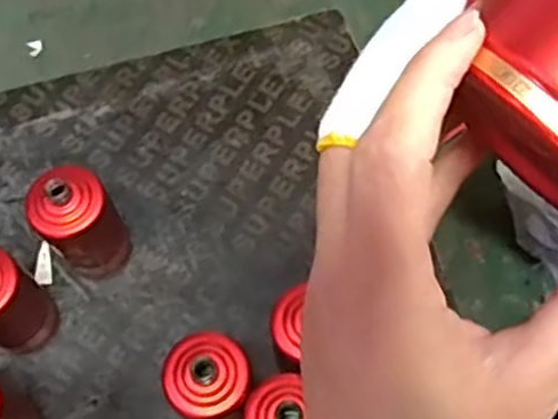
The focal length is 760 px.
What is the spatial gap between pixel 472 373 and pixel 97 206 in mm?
631

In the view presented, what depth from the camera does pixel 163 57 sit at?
102.5 centimetres

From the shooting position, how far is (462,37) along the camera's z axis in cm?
19.4

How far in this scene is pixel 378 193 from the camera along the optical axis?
0.189 metres

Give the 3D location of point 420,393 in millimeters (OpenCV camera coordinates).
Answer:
(36, 47, 197)

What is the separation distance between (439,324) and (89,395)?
73.5 centimetres

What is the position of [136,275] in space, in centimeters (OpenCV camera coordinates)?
(-17.4, 8.1, 91.7)

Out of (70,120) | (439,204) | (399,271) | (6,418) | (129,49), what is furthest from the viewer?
(129,49)

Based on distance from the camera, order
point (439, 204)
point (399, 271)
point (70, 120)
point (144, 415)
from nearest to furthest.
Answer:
point (399, 271) < point (439, 204) < point (144, 415) < point (70, 120)

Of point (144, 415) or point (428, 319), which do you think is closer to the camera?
point (428, 319)

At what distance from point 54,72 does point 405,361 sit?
41.59 inches

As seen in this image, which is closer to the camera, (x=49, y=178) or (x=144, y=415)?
(x=49, y=178)

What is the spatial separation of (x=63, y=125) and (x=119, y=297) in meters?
0.255

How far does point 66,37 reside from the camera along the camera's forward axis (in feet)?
3.855

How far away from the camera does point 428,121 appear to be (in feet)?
0.623

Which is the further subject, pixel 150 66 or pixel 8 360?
pixel 150 66

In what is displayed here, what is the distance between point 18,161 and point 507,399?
875 millimetres

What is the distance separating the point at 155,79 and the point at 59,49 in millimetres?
241

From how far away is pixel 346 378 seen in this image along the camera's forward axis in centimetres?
20.5

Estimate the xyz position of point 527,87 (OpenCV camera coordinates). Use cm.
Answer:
(6.2, -3.0, 19.0)

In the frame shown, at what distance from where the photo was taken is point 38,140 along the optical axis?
986mm

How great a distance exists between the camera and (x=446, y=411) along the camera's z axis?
0.200m

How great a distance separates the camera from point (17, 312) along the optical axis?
804 millimetres
